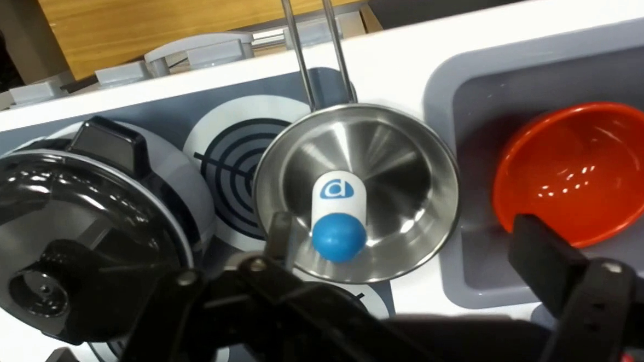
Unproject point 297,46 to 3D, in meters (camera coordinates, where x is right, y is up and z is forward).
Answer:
(-0.012, 0.065, 0.195)

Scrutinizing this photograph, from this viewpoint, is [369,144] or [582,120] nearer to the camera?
[369,144]

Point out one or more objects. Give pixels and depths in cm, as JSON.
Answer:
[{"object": "sink", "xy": [483, 258], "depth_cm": 30.9}, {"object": "red dish", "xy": [587, 161], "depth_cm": 29.2}, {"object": "pan", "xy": [390, 198], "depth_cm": 25.7}, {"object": "white bottle", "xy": [338, 207], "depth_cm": 21.3}, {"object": "lidded pot", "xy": [105, 209], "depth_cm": 19.5}]

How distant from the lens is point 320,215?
215 mm

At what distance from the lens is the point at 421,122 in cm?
20.8

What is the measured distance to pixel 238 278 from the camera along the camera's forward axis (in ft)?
0.369

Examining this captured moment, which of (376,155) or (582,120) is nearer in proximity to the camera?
(376,155)

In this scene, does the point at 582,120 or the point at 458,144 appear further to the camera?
the point at 458,144

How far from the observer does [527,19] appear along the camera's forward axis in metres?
0.205

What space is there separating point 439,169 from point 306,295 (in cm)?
15.9

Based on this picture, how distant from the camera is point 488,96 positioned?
295 millimetres

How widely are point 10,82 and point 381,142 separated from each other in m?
1.038

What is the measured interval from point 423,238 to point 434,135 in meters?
0.075

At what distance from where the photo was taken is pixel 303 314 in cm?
8.8

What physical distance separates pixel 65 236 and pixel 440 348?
193 millimetres

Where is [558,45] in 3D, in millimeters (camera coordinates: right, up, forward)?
(123, 71, 207)

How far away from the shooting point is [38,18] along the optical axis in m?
0.901

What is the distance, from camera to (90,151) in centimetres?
19.3
